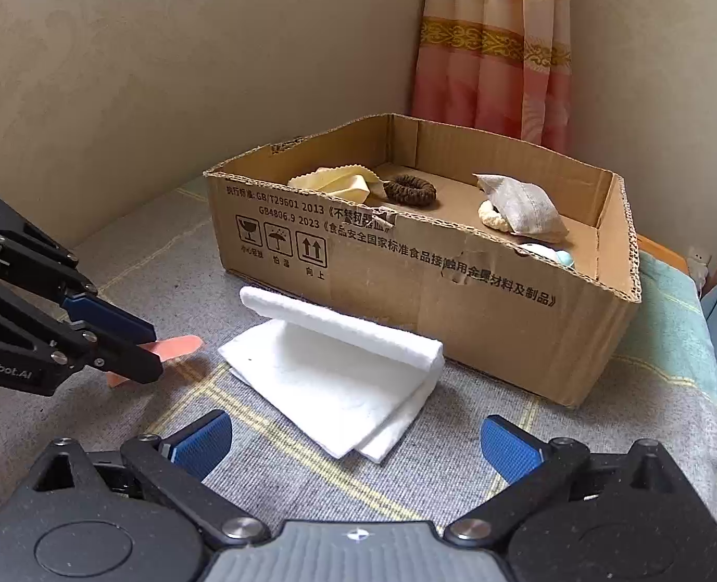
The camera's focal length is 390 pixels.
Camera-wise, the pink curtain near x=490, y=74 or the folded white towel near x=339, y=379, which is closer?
folded white towel
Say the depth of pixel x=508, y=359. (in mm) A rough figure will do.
179
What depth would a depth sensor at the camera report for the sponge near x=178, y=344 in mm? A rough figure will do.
196
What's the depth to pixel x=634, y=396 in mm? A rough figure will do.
183
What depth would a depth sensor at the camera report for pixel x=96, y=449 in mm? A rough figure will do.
153
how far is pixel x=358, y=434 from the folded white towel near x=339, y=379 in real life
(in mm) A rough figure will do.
32
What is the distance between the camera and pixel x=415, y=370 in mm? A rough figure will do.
195
